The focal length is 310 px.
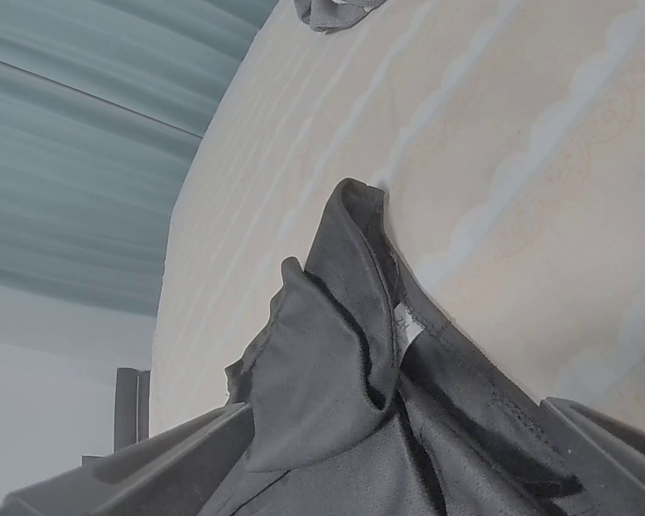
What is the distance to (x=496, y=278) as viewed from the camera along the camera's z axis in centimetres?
11.1

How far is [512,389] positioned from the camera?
0.311ft

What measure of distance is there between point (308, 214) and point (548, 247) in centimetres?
18.7

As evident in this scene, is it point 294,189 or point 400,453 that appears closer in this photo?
point 400,453

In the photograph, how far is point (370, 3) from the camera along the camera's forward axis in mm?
252

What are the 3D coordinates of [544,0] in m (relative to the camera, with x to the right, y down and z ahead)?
(0.106, -0.134, 0.106)

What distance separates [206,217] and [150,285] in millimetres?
1870

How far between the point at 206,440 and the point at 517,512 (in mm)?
88

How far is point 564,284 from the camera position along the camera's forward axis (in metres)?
0.09

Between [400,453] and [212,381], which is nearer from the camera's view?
[400,453]

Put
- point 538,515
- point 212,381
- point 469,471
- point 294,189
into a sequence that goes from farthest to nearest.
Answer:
point 212,381 → point 294,189 → point 469,471 → point 538,515

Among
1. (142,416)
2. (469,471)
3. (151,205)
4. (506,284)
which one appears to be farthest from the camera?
(142,416)

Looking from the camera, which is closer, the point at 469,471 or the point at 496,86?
the point at 469,471

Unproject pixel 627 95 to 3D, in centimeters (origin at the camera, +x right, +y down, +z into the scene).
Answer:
(10.8, -6.1, 7.3)

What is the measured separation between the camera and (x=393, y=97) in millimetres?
195

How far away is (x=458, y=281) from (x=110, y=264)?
2.39 metres

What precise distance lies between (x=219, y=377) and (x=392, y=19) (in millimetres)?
412

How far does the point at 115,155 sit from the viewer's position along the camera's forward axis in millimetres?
1487

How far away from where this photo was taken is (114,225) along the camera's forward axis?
5.861ft

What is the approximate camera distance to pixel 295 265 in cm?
22.4

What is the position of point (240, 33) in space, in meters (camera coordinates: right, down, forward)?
(-0.396, -0.959, 1.205)

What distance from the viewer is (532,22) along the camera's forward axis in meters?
0.11

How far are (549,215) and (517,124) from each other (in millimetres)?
47
